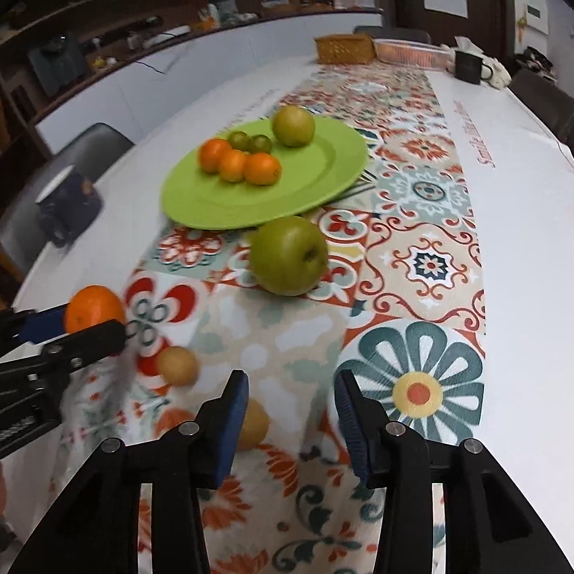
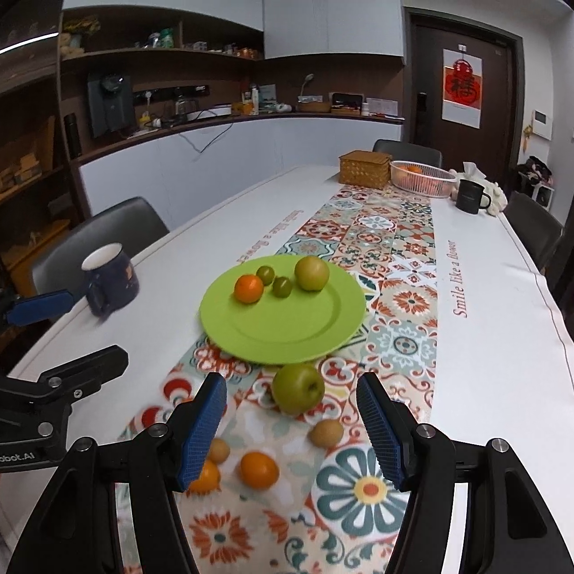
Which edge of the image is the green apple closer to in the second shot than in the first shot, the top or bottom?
bottom
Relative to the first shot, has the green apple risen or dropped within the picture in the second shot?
dropped
